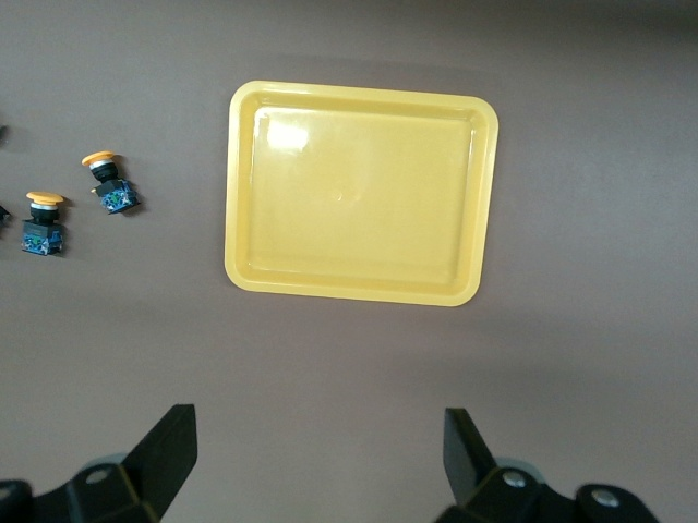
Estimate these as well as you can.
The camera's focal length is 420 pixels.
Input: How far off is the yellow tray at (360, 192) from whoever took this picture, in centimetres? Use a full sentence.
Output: The distance from the camera to the yellow tray at (360, 192) is 56.2 cm.
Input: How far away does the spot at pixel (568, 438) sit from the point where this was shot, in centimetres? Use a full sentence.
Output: Relative to the camera, the spot at pixel (568, 438) sits at a depth of 60.2 cm.
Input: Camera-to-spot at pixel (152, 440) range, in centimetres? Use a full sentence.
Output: As far as I can tell, the spot at pixel (152, 440) is 12.3 cm from the camera.
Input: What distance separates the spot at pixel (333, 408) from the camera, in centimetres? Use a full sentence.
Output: The camera sees the spot at pixel (333, 408) at a depth of 60.3 cm.
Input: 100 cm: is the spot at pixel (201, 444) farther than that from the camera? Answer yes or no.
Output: No
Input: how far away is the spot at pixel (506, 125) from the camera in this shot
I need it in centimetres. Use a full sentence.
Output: The distance from the camera to the spot at pixel (506, 125) comes out to 54.5 cm.
